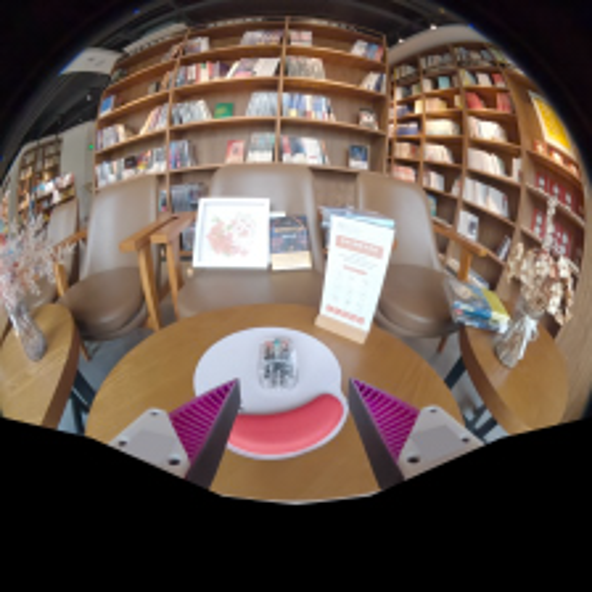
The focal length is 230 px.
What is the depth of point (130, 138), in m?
1.162
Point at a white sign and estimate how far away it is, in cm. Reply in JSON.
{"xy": [358, 252], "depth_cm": 36.4}
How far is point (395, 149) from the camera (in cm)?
294.2
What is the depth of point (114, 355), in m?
0.955
